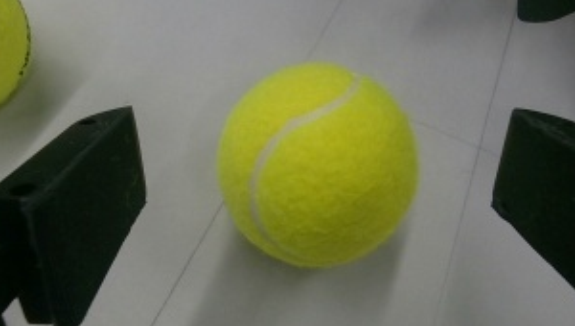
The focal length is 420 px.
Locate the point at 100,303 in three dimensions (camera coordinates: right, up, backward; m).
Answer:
(-0.065, -0.049, -0.146)

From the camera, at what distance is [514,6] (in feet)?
0.804

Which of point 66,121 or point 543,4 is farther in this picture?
point 66,121

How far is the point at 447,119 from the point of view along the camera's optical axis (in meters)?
0.200

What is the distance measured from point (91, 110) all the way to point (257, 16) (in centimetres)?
9.7

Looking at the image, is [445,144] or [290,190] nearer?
[290,190]

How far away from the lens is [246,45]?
210 mm

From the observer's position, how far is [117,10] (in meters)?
0.213

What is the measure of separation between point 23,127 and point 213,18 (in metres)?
0.103

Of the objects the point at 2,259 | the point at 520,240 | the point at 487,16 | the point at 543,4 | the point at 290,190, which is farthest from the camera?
the point at 487,16

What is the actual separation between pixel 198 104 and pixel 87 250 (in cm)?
12.2

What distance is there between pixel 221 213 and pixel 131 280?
4.1 centimetres

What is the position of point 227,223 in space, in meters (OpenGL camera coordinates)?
(-0.024, -0.024, -0.164)

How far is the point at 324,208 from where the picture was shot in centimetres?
11.3

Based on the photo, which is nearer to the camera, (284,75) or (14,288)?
(14,288)

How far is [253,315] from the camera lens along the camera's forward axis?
149 mm

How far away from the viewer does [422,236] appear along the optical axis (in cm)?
16.9

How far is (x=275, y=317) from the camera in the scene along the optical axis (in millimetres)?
149

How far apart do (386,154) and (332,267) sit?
6.1cm

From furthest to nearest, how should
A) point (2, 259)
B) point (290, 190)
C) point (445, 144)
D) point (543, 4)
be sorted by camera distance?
1. point (445, 144)
2. point (543, 4)
3. point (290, 190)
4. point (2, 259)

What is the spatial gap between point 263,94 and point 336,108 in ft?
0.077

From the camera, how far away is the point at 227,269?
0.156 metres

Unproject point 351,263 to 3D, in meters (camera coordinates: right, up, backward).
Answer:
(0.025, -0.039, -0.161)
